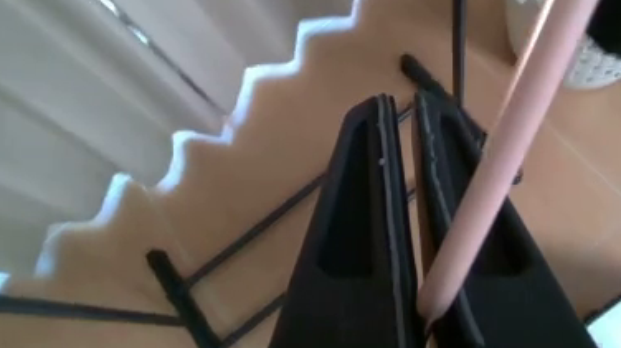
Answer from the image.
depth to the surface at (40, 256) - 55.6 in
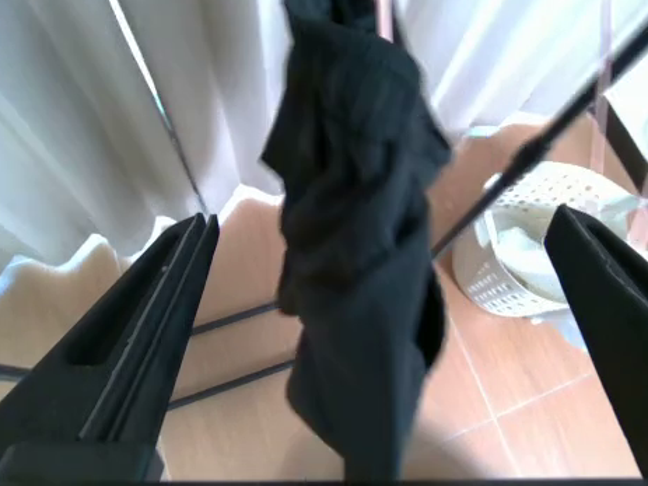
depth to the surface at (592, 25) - 45.5 in
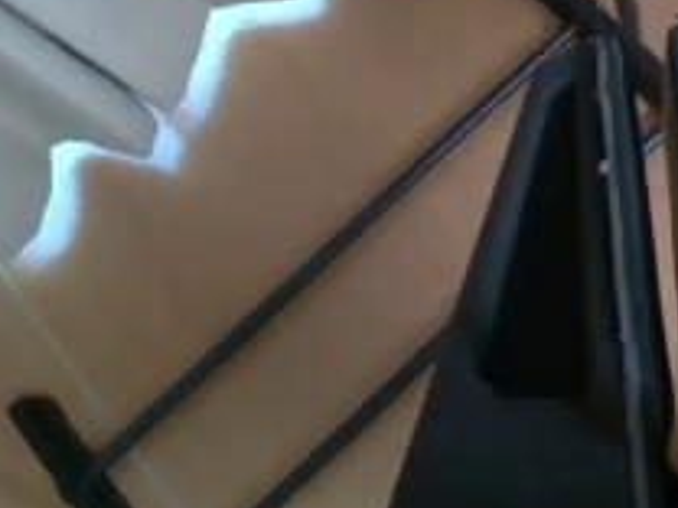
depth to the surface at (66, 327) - 53.4 in
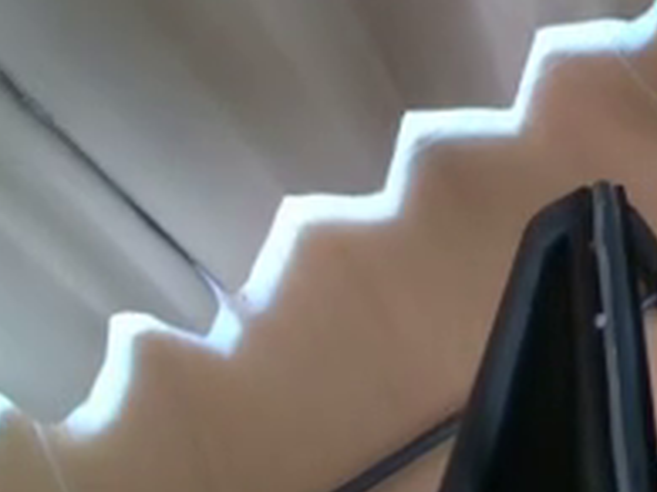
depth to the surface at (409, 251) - 53.8 in
